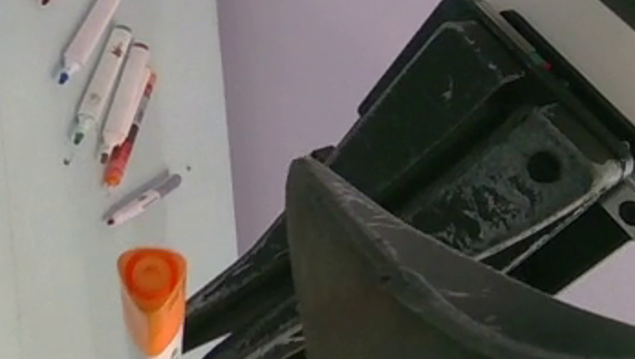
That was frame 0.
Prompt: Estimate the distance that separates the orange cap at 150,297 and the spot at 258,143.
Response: 68.3 centimeters

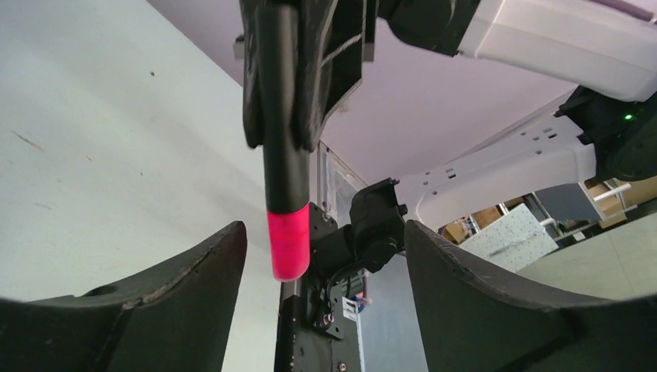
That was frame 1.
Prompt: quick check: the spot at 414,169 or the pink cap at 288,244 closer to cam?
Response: The pink cap at 288,244

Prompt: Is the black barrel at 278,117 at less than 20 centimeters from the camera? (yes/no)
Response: Yes

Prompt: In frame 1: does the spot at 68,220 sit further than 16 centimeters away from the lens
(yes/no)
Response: Yes

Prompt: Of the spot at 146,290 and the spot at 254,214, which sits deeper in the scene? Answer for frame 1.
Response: The spot at 254,214

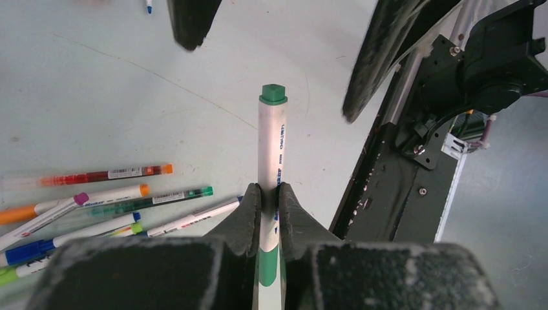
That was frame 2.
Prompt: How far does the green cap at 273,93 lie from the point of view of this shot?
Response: 11.7 centimeters

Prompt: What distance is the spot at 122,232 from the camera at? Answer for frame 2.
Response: 25.7 centimeters

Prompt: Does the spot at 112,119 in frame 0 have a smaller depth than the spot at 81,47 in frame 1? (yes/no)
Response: No

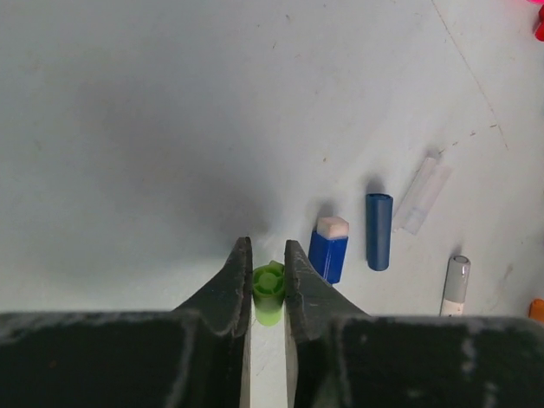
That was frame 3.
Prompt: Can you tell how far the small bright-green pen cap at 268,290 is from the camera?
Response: 12.8 centimeters

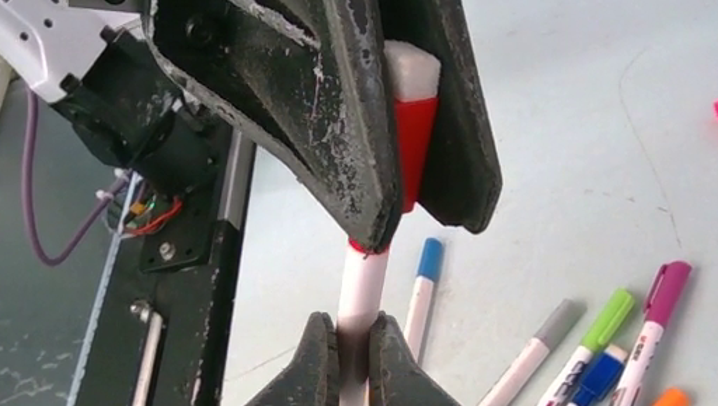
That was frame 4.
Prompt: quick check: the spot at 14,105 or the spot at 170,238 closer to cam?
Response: The spot at 170,238

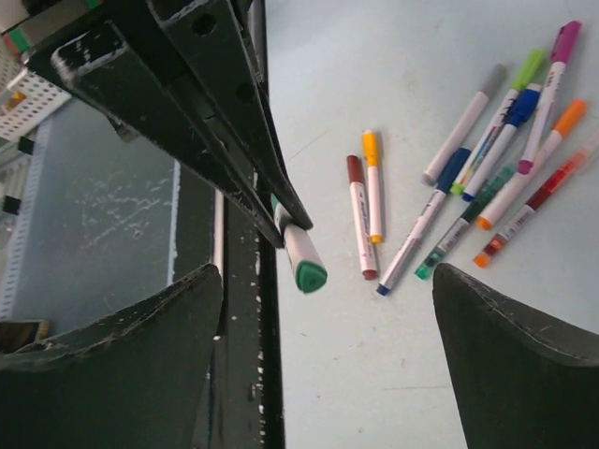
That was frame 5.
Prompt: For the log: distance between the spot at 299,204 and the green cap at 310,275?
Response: 5.0 centimeters

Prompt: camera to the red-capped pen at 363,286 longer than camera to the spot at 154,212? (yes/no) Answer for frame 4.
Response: No

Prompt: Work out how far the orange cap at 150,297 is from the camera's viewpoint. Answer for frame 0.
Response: 14.8 centimeters

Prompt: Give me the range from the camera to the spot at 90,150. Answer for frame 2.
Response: 26.9 centimeters

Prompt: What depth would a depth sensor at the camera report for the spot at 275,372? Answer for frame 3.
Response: 18.8 centimeters

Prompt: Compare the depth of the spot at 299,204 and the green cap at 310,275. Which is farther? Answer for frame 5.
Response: The spot at 299,204

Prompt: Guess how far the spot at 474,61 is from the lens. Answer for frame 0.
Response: 20.0 centimeters

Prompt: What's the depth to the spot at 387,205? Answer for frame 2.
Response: 34.9 centimeters

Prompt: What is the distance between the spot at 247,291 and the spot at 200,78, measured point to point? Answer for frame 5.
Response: 30.1 centimeters

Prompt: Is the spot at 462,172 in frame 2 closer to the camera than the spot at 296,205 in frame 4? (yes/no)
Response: Yes

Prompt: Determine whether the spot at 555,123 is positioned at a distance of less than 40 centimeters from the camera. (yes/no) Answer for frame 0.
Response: Yes

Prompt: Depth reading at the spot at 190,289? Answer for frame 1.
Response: 8.8 centimeters

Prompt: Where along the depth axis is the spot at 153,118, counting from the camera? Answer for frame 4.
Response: 47.9 centimeters

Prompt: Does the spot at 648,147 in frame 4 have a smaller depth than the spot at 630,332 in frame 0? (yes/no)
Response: No

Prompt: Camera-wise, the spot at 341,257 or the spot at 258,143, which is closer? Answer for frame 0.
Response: The spot at 341,257

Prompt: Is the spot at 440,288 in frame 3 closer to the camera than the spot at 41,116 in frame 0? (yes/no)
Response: Yes

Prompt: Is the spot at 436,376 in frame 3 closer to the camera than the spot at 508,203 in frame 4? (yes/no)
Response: Yes

